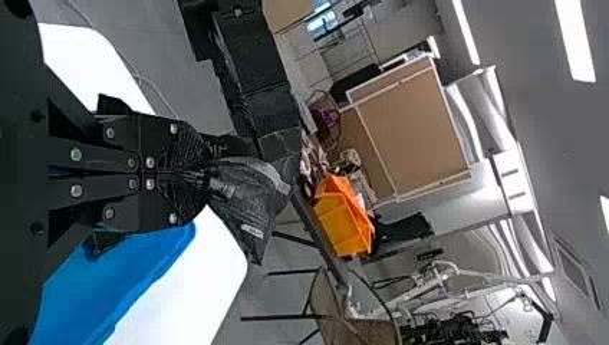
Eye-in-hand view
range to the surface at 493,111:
3.99 metres.
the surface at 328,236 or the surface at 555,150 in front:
The surface at 328,236.
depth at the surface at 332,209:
1.34 metres.
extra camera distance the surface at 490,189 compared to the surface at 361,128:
1.21 metres.
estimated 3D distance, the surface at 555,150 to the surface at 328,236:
3.34 metres.
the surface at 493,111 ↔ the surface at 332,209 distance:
3.62 metres.
